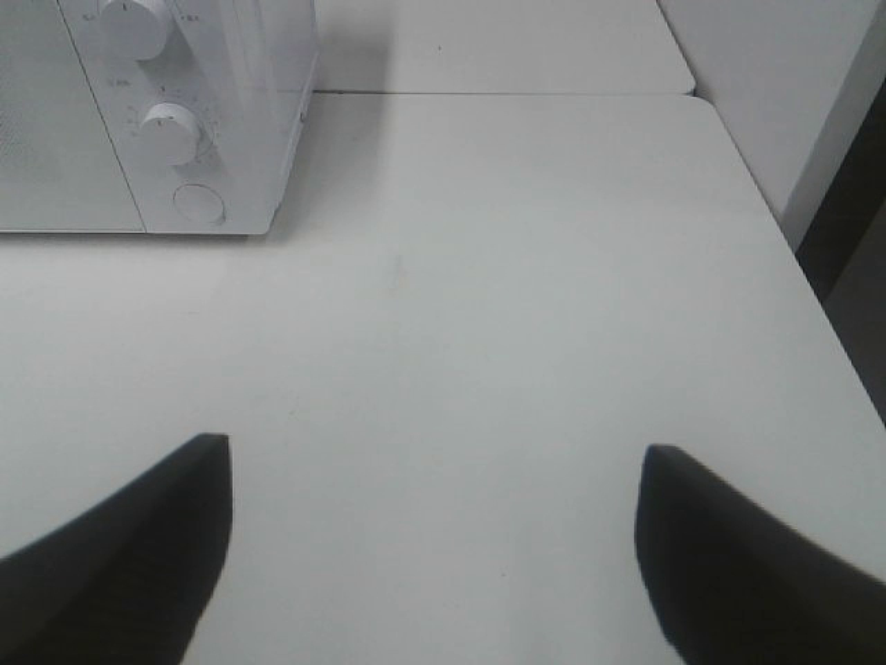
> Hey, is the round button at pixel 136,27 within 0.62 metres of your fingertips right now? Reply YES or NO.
YES.
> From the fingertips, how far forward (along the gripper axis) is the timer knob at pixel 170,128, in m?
Looks like 0.356 metres.
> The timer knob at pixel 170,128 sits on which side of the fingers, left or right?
Left for the timer knob at pixel 170,128.
